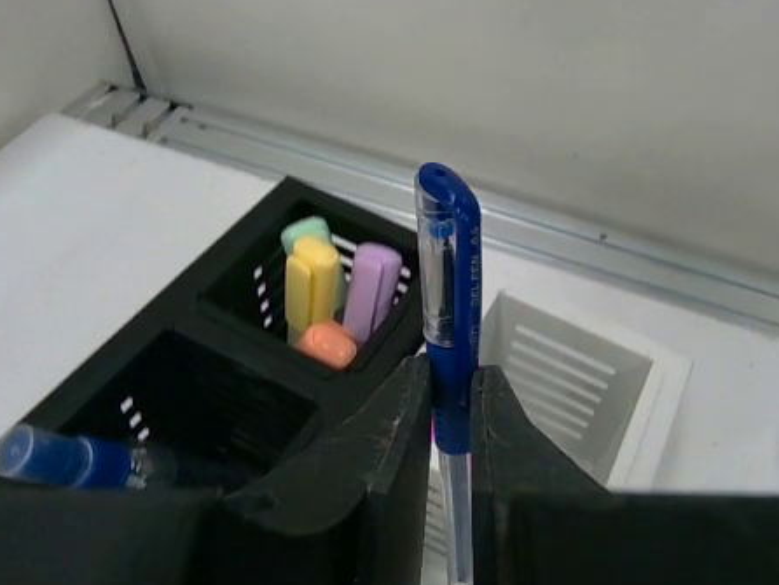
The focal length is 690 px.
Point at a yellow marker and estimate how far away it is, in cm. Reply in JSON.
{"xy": [317, 290], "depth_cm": 30.3}
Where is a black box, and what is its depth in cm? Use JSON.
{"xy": [187, 327], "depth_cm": 27.7}
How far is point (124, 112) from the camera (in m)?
0.578
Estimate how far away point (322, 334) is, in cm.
27.6
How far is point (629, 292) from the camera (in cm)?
51.2
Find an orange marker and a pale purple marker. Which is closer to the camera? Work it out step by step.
Orange marker: pixel (329, 343), depth: about 27.5 cm
Pale purple marker: pixel (372, 294), depth: about 31.6 cm
Compare the depths: 27.5 < 31.6
Closer to the camera: orange marker
